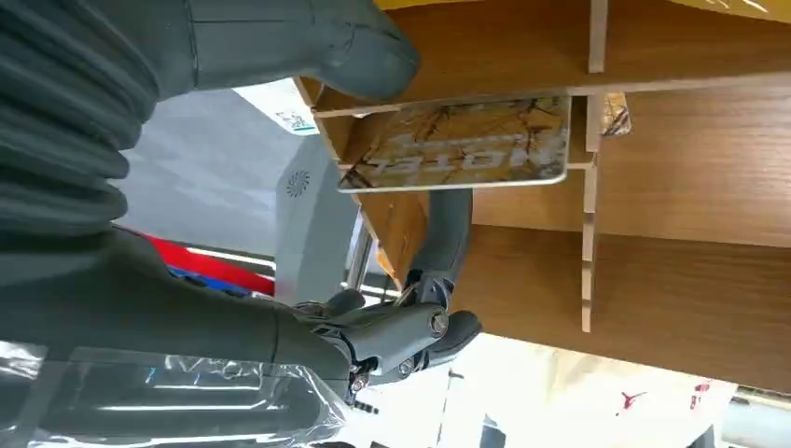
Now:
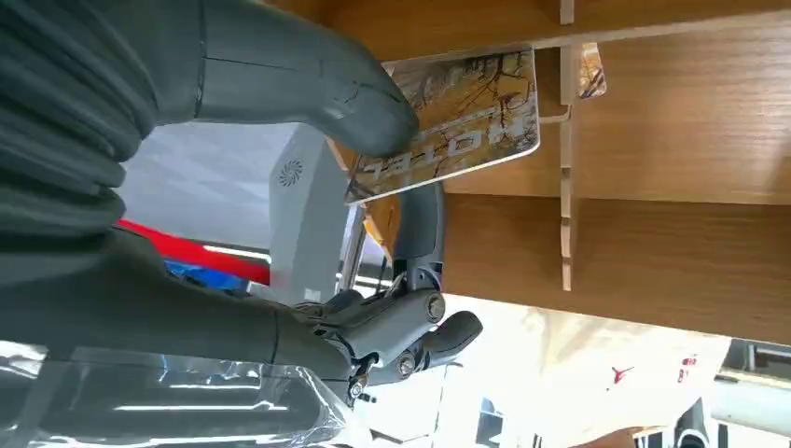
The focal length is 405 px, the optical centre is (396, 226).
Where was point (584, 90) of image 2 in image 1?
[607, 128]
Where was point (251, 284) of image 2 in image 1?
[255, 294]
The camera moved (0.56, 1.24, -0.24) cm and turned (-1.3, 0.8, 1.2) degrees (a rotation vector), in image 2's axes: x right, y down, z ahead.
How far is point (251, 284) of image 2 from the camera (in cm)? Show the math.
Match in image 1: (255, 294)
Lens distortion: small
Corrected for the turn = (255, 294) rotated by (1.3, -0.8, -1.2) degrees = (251, 288)
Parallax in y = 288 - 284 = 4 px, too small to triangulate
Estimated depth: about 112.2 cm
